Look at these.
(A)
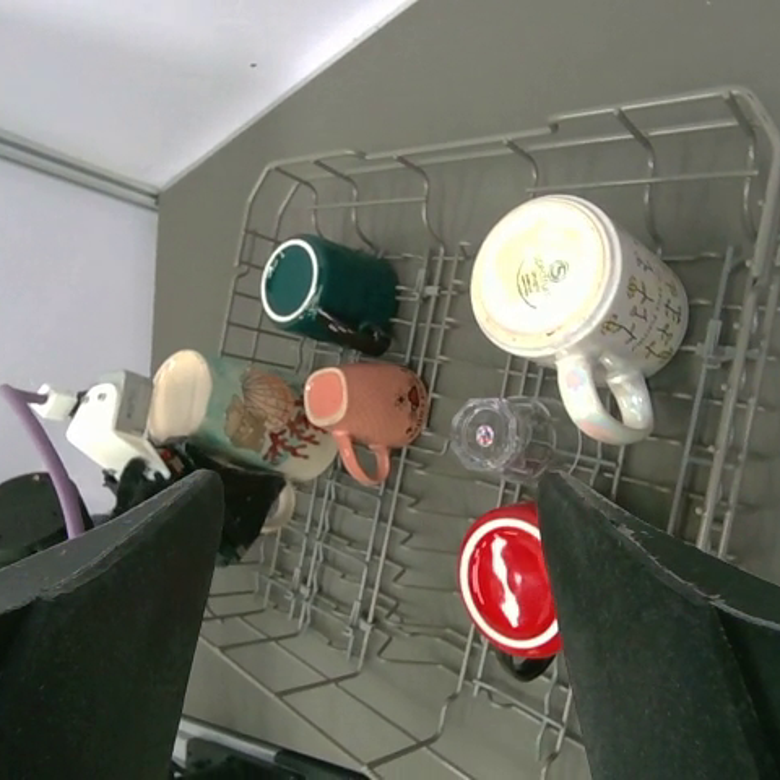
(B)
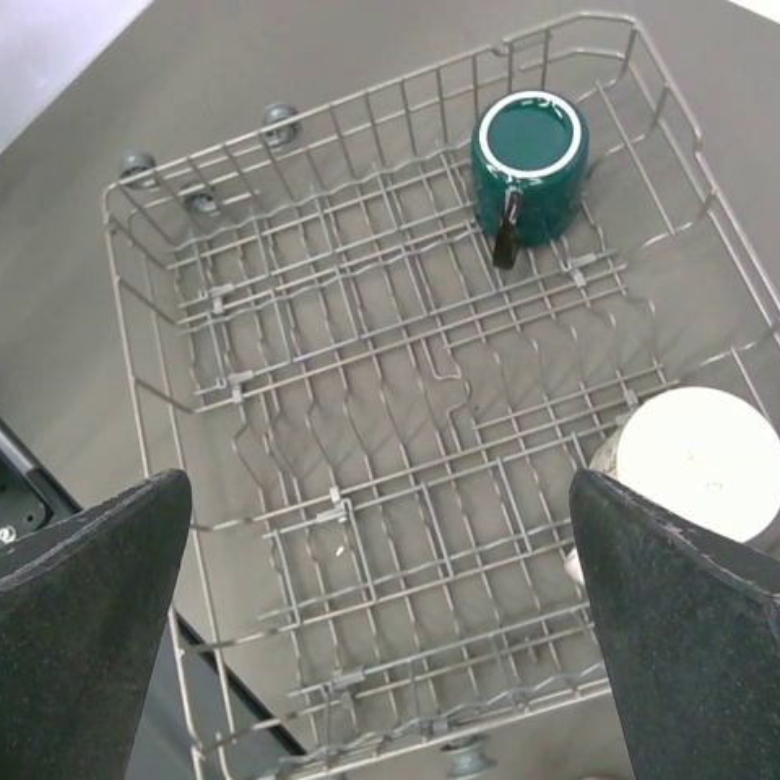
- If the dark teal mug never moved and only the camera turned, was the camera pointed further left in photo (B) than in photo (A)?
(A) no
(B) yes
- B
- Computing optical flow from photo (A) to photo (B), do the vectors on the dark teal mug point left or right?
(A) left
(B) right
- B
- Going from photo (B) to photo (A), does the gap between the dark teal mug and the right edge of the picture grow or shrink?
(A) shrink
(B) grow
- B
